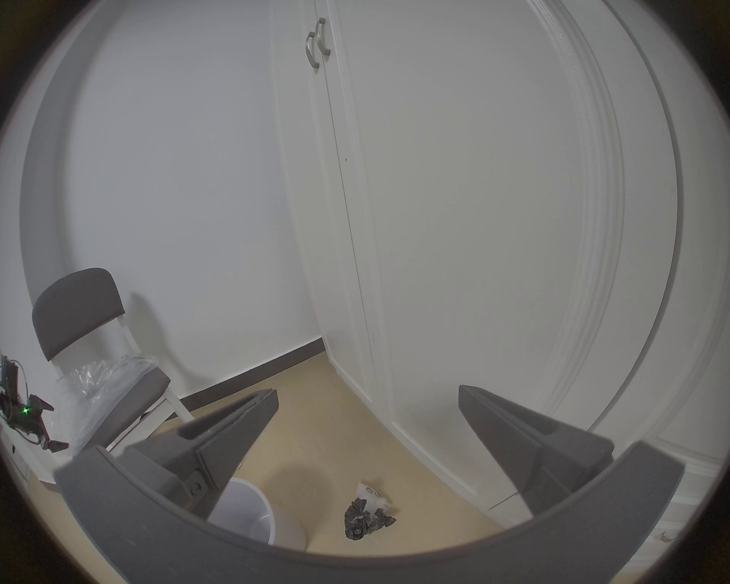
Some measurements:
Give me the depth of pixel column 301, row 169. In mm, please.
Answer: 437
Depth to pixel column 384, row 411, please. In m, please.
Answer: 0.529
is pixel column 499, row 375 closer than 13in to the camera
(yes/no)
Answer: Yes
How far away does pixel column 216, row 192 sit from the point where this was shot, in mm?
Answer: 607
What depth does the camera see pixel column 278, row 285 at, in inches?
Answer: 33.9
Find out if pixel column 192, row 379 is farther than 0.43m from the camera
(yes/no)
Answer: Yes
